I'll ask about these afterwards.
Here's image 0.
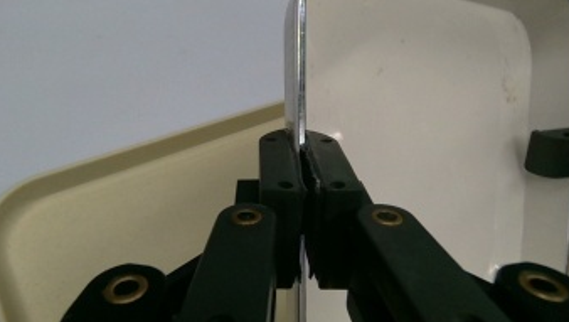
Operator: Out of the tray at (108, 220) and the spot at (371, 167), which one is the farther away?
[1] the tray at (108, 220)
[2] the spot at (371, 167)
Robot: [1] the tray at (108, 220)
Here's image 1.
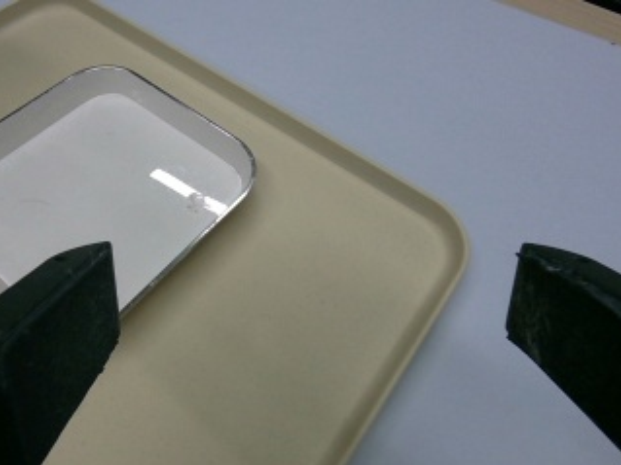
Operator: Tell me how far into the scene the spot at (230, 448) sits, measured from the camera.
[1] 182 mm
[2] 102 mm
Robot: [1] 182 mm
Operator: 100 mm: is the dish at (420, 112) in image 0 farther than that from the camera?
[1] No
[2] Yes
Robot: [2] Yes
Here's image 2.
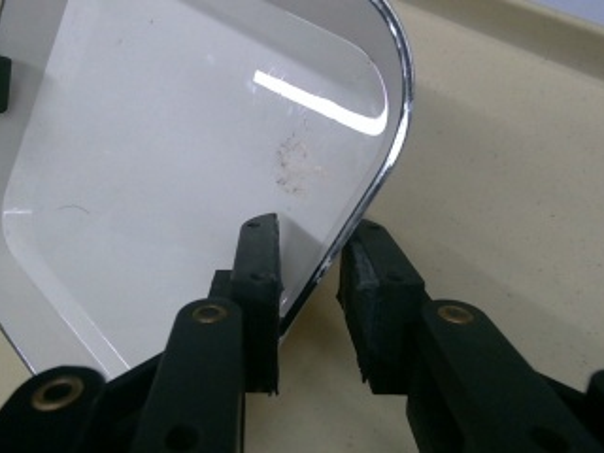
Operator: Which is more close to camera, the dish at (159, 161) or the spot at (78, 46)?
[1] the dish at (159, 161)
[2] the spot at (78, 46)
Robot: [1] the dish at (159, 161)
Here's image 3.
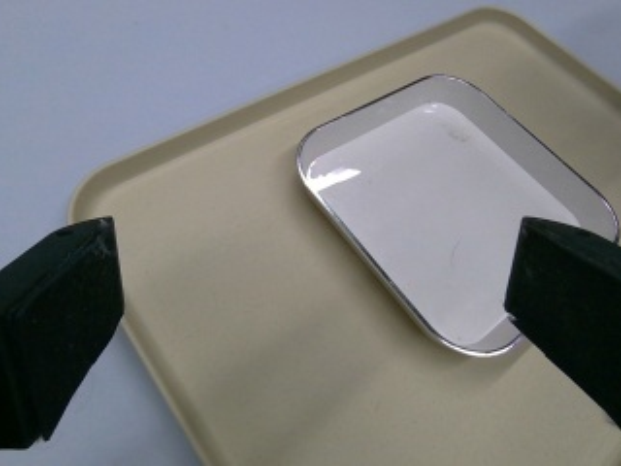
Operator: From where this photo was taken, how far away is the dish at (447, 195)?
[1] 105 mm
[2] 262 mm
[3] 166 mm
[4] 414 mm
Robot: [2] 262 mm
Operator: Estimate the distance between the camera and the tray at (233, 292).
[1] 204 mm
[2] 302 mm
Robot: [1] 204 mm
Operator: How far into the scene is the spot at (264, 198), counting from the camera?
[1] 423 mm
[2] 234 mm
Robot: [2] 234 mm
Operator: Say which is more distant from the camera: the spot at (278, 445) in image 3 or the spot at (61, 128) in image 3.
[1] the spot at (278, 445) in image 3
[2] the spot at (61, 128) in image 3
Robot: [2] the spot at (61, 128) in image 3
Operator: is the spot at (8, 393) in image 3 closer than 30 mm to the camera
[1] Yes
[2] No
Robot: [2] No
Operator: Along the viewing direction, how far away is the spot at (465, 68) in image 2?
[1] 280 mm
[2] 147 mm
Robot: [2] 147 mm
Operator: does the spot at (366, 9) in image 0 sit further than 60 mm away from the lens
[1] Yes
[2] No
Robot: [1] Yes
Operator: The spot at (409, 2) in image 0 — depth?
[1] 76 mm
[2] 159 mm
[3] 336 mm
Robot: [2] 159 mm
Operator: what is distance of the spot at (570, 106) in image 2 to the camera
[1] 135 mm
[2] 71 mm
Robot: [1] 135 mm
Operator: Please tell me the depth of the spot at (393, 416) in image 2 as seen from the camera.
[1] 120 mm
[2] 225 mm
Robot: [1] 120 mm
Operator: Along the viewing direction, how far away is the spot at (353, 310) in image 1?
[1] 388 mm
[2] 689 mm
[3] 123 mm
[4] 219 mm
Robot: [4] 219 mm
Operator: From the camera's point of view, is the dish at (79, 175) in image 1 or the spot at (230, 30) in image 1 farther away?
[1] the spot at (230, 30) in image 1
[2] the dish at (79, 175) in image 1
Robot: [1] the spot at (230, 30) in image 1
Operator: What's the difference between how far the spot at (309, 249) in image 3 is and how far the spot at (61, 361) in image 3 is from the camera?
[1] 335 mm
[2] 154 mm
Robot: [2] 154 mm
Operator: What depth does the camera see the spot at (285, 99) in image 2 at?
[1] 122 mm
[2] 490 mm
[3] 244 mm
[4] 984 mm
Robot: [1] 122 mm
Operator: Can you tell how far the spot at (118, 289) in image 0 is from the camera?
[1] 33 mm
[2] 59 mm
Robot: [2] 59 mm
